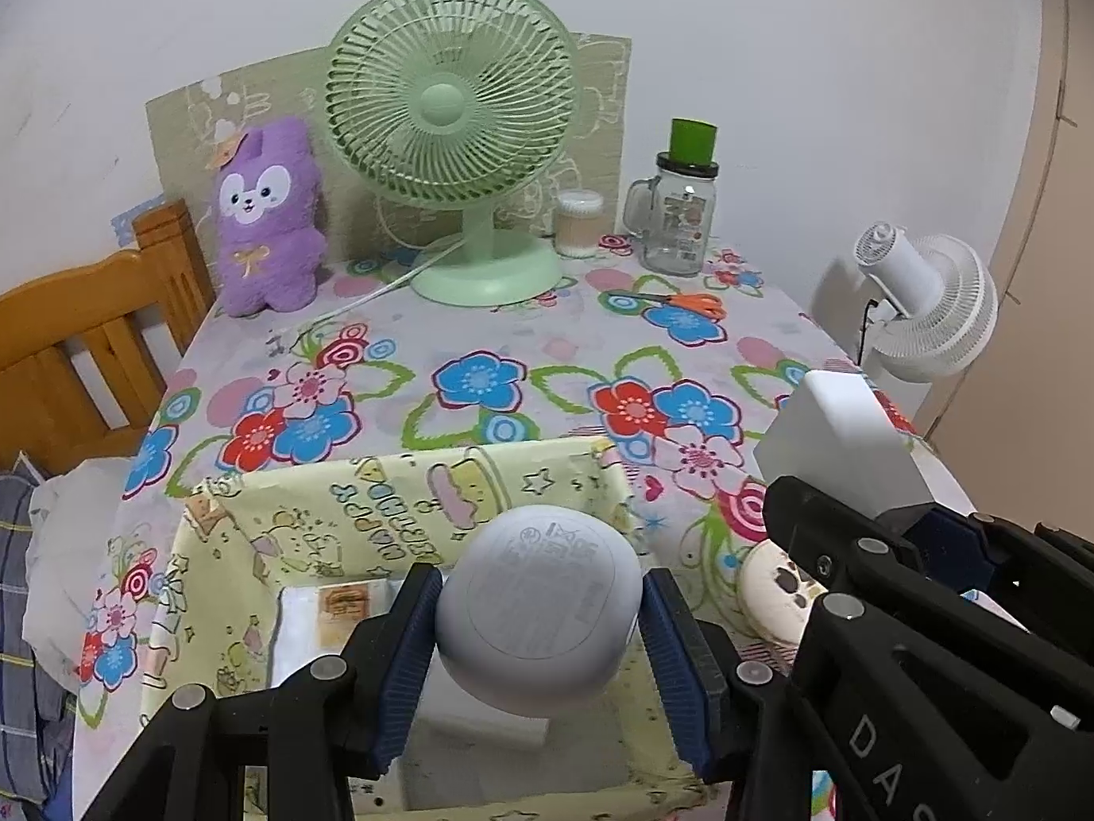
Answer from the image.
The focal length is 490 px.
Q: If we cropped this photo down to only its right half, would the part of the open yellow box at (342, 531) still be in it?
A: no
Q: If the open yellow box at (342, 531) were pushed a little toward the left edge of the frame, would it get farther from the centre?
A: yes
